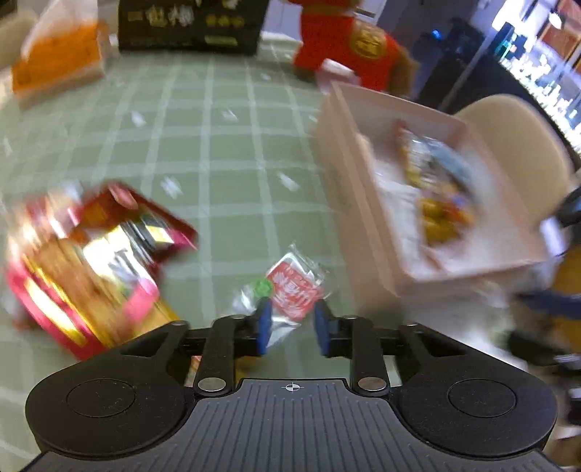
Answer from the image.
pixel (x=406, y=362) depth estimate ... 0.076 m.
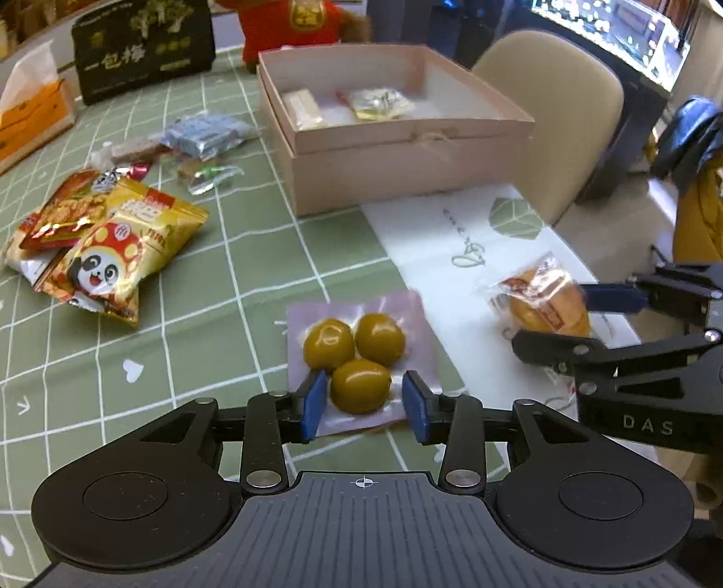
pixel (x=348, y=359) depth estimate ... 0.167 m.
